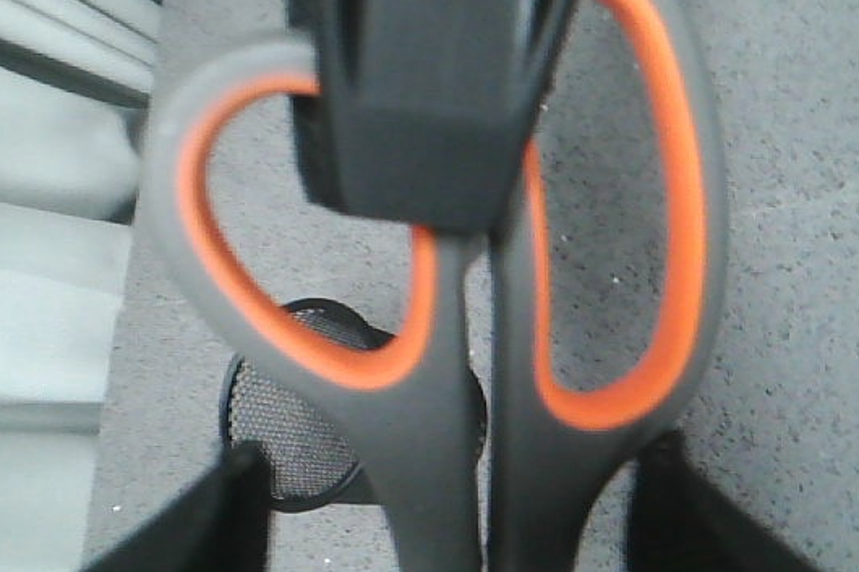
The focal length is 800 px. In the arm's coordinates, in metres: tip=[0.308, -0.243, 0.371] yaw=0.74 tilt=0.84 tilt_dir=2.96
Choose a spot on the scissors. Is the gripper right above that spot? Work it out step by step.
Scissors: at (469, 405)
Going straight down, the gripper lands at: (450, 501)
Offset right in the picture: about 0.004 m
Offset up in the picture: about 0.012 m
Picture right, in the arm's axes = (cos(yaw), sin(yaw)) = (cos(0.74), sin(0.74)) = (0.738, 0.674)
Picture up, in the arm's axes = (-sin(yaw), cos(yaw)) = (-0.674, 0.738)
Move = offset right * picture right + offset up * picture up = 0.004 * (0.738, 0.674) + 0.012 * (-0.674, 0.738) = (-0.005, 0.012) m
Goal = tip + move = (0.308, -0.243) + (-0.005, 0.012) = (0.303, -0.231) m
Length of the move = sqrt((-0.005)^2 + 0.012^2) = 0.013 m
Lined up (within 0.02 m)? 0.013 < 0.02, so yes
